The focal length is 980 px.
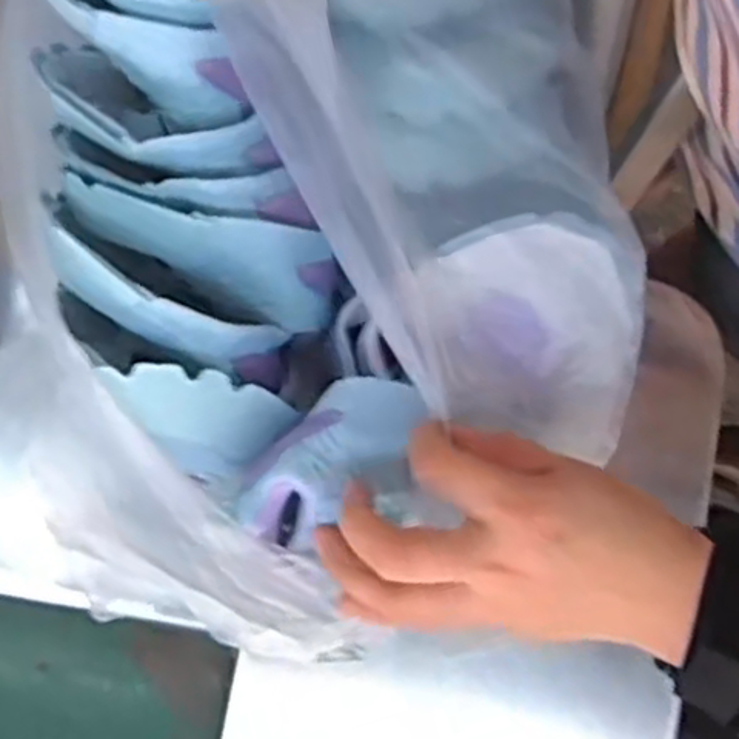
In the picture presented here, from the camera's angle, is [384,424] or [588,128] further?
[588,128]

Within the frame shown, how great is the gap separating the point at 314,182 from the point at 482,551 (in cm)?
16.8

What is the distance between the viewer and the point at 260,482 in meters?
0.43

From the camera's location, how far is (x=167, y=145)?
429 mm

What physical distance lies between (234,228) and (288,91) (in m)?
0.07

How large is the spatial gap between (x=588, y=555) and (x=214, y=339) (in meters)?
0.18

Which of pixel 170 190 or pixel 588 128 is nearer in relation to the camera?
pixel 170 190

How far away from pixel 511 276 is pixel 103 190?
0.19 meters

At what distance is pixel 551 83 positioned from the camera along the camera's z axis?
0.48 m

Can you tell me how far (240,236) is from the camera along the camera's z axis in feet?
1.44

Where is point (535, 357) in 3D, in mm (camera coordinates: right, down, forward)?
(76, -7, 455)

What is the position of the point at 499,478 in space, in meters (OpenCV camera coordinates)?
(0.051, 0.041, 0.394)

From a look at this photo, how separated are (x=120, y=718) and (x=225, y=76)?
0.36 meters

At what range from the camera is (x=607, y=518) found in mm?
386

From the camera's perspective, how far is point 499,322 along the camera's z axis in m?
0.45

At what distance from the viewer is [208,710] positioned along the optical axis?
568 mm

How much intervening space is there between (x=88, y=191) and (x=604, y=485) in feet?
0.84

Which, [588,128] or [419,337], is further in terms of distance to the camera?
[588,128]

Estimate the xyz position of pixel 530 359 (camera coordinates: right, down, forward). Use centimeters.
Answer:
(7.3, -0.6, 45.5)

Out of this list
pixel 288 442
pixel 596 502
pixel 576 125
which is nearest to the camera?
pixel 596 502

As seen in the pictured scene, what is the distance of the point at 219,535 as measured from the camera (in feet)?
1.43

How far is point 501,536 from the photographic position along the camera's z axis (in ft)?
1.26

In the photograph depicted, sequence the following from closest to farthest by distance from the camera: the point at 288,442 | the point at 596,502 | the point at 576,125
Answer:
the point at 596,502 → the point at 288,442 → the point at 576,125
